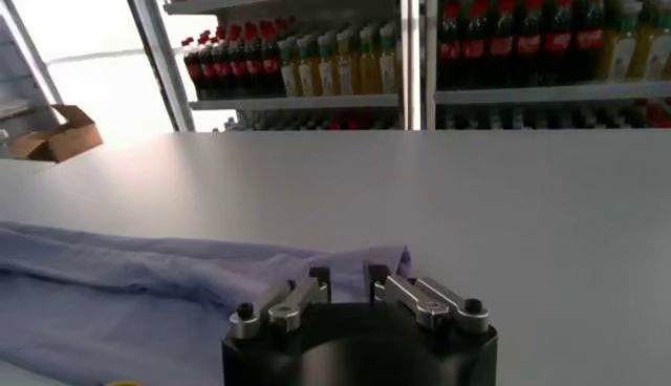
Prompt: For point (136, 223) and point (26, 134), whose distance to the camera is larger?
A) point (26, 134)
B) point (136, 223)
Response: A)

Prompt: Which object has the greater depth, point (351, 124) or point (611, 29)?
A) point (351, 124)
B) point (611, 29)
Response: A)

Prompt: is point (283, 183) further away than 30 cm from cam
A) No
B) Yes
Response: B)

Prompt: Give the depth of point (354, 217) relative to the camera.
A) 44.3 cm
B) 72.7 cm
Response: A)

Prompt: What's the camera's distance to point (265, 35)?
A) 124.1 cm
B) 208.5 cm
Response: A)

